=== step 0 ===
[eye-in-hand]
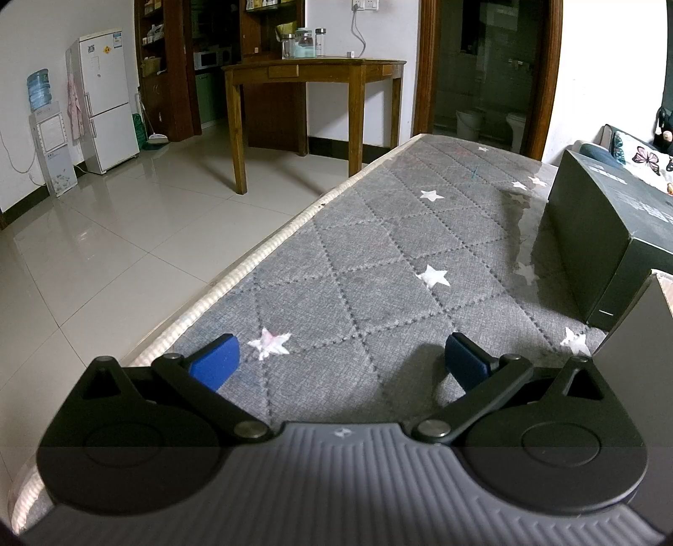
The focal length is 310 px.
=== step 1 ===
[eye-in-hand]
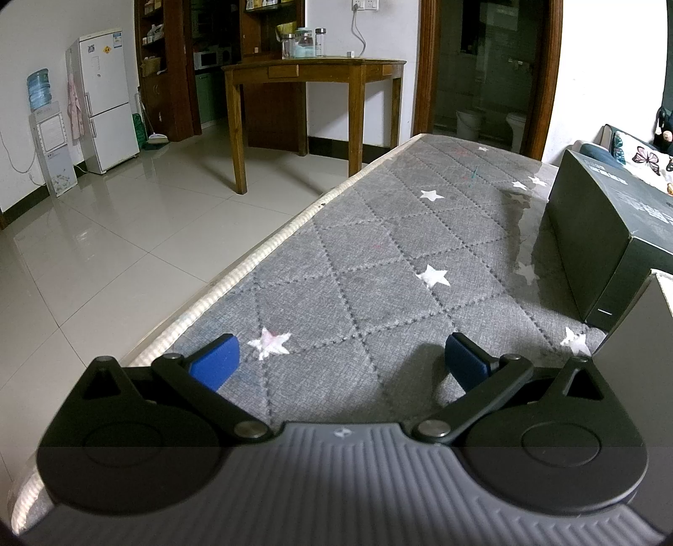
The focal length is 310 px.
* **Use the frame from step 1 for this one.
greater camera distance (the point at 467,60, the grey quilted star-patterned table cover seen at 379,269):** point at 467,60
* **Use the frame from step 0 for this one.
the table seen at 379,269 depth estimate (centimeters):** 21
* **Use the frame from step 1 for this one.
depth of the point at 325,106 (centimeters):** 208
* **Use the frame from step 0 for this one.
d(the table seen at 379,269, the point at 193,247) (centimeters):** 137
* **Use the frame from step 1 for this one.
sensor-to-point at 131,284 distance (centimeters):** 114
